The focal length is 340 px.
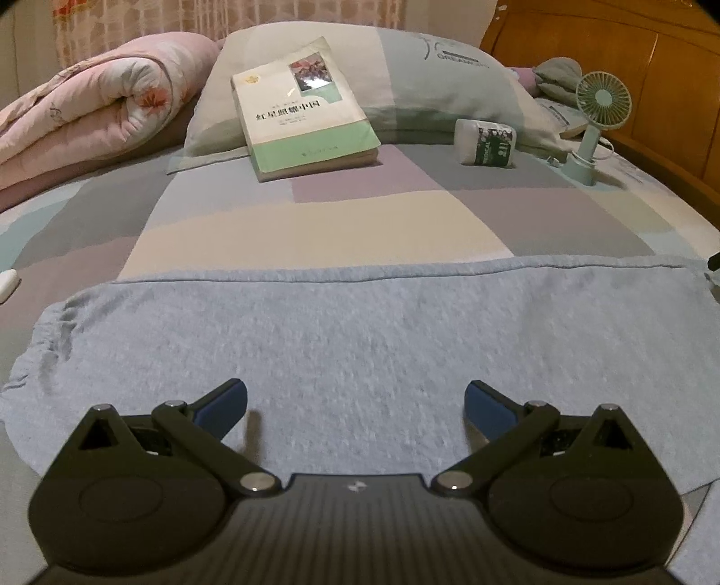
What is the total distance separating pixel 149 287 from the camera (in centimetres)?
22.7

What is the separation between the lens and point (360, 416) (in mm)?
165

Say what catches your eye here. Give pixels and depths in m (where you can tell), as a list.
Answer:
- pillow (405, 77): 0.452 m
- green-and-white book (306, 113): 0.413 m
- rolled pink quilt (90, 113)
- small green desk fan (599, 117): 0.374 m
- white bottle (484, 144): 0.408 m
- patchwork bed sheet (315, 225): 0.301 m

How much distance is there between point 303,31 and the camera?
45.8 centimetres

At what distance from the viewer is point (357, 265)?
0.842 ft

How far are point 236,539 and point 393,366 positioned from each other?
0.15 m

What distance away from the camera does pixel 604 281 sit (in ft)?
0.80

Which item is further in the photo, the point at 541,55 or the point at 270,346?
the point at 541,55

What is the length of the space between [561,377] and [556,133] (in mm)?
547

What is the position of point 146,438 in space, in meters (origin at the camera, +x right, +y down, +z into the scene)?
(-0.063, 0.040, 0.080)

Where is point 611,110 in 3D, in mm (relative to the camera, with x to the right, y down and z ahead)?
(415, -314, 353)

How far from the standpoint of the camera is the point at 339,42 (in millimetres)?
444

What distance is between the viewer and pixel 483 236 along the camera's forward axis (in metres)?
0.29

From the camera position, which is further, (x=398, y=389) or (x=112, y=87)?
(x=112, y=87)

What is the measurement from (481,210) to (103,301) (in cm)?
36.6

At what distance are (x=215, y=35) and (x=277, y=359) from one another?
2198 millimetres

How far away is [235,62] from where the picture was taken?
0.45m

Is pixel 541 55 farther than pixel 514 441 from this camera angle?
Yes
